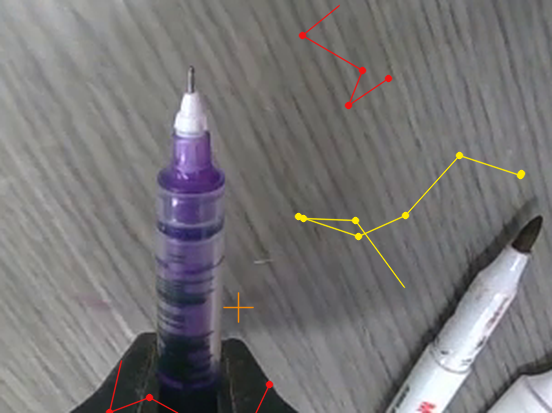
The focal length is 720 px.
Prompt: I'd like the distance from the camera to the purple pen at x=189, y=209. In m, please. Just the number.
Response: 0.101

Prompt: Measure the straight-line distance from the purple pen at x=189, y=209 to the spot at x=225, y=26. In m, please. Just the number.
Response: 0.038

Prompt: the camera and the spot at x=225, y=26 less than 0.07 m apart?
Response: no

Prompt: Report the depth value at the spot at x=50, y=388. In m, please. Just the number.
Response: 0.166

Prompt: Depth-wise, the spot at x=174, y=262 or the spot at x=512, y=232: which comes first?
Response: spot at x=174, y=262

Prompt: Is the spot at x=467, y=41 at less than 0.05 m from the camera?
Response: no

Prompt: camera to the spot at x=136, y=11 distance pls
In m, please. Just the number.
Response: 0.121

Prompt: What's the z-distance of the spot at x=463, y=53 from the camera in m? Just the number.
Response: 0.126

